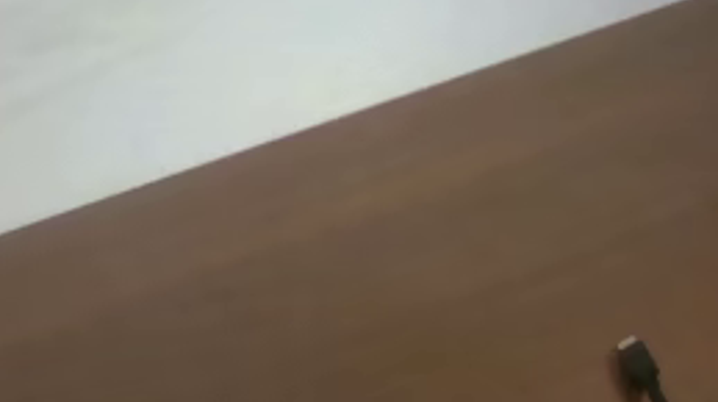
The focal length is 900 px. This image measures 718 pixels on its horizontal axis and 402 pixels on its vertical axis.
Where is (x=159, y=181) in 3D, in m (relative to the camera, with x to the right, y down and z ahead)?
(-0.142, -0.015, 0.633)

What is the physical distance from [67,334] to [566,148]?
315 mm

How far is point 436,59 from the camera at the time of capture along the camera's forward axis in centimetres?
70.6

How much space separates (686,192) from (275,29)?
0.284m

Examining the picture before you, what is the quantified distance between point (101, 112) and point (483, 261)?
28.5 cm

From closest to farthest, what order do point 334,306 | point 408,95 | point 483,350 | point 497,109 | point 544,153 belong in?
point 483,350 → point 334,306 → point 544,153 → point 497,109 → point 408,95

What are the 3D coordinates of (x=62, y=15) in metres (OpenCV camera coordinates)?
(-0.192, -0.122, 0.572)

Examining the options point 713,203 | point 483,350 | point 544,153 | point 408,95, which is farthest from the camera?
point 408,95

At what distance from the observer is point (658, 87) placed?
2.092ft

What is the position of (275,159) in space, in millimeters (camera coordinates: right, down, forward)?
(-59, -29, 634)

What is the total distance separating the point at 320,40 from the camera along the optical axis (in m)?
0.660

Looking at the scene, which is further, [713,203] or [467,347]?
[713,203]

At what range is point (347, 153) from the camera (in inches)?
24.56

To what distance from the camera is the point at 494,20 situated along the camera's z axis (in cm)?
71.6

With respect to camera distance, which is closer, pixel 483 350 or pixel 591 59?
pixel 483 350

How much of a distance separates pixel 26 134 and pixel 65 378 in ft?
0.720

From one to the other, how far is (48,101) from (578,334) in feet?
1.207

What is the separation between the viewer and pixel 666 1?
77.9cm

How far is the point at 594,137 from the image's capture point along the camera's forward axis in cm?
58.5

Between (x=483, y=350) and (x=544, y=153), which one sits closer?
(x=483, y=350)

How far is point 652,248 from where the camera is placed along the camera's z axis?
0.467m

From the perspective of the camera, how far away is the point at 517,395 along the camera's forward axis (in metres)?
0.381

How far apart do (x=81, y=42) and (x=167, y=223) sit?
134 millimetres
